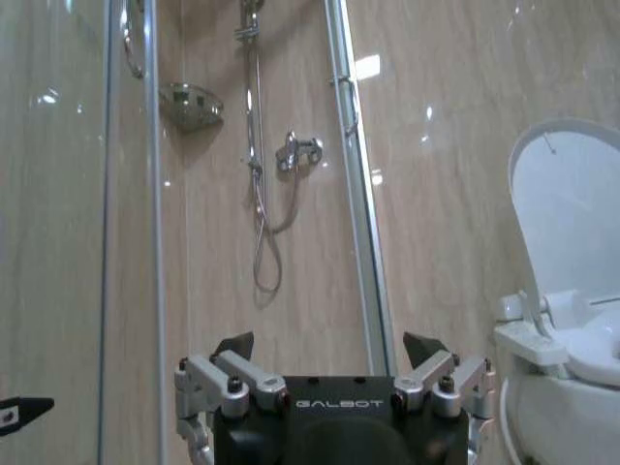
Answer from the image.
I need to know which of the point at <225, 263> and the point at <39, 102> is farther from the camera. the point at <225, 263>
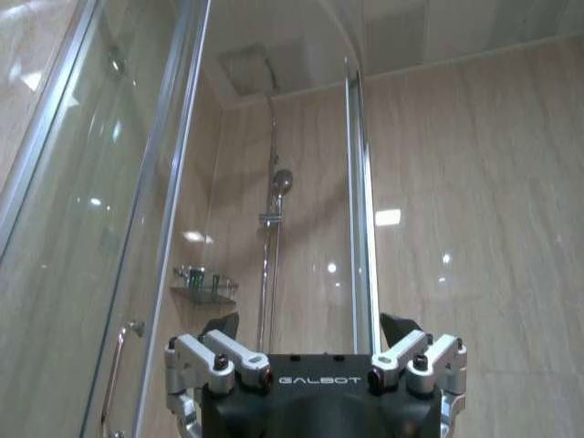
I need to know which of the point at <341, 190> and the point at <51, 409> is farther from the camera. the point at <341, 190>
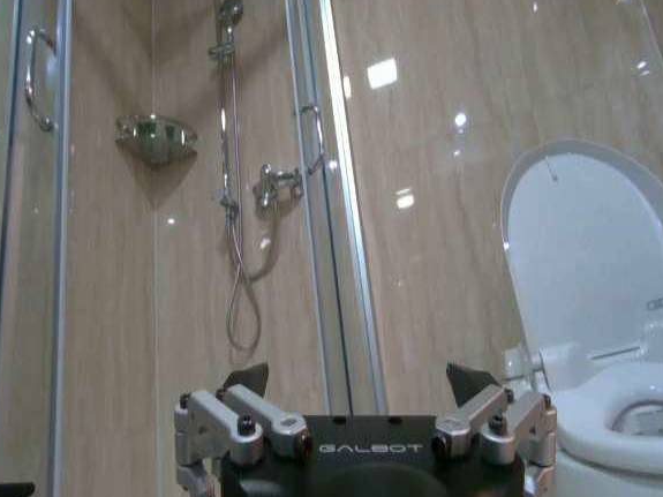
I need to know which of the toilet near <611, 349> and the point at <584, 422> is farther from the camera. the toilet near <611, 349>
